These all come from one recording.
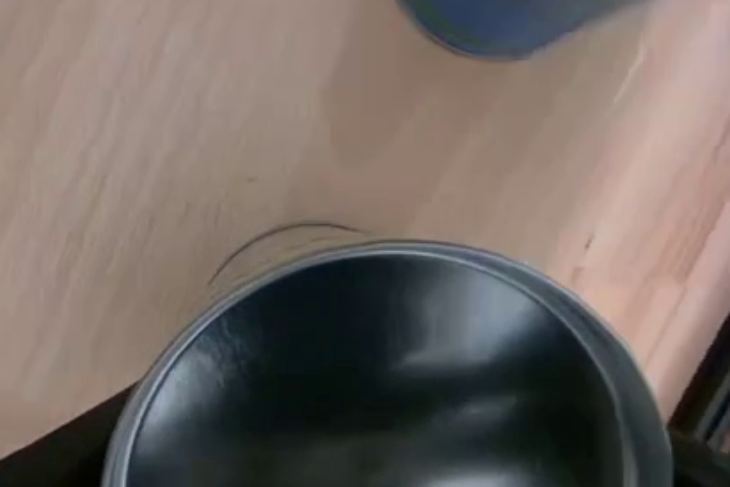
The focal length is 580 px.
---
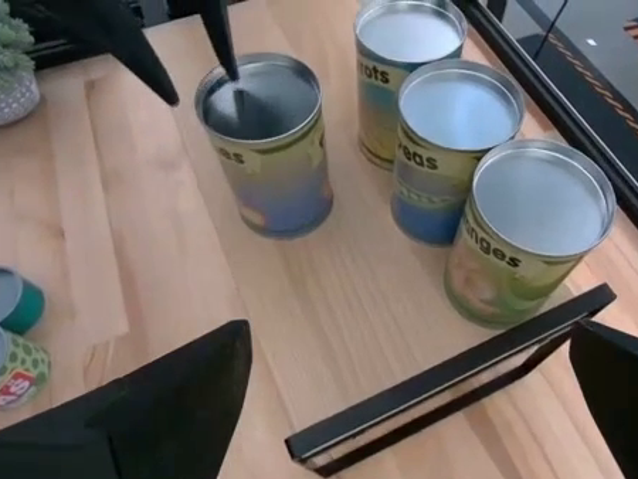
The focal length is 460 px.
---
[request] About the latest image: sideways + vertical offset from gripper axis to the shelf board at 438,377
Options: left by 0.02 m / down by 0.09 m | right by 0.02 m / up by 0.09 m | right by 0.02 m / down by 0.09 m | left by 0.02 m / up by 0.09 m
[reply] right by 0.02 m / down by 0.09 m
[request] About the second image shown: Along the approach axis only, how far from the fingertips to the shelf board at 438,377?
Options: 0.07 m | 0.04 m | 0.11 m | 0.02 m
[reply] 0.11 m
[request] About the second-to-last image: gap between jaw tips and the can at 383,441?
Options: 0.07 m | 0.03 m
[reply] 0.03 m
